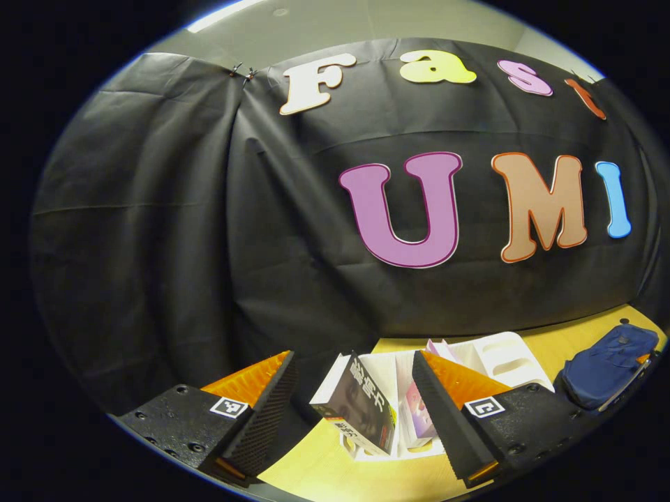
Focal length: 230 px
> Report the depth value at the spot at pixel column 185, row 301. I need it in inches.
18.3 inches.
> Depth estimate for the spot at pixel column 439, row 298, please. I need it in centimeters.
56.8 centimeters.
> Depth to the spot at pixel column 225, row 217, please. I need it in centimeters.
57.3 centimeters.
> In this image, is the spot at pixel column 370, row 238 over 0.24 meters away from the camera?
Yep.
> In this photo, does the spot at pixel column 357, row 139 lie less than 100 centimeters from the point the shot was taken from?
Yep.
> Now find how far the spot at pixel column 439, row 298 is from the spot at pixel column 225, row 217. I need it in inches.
25.9 inches.
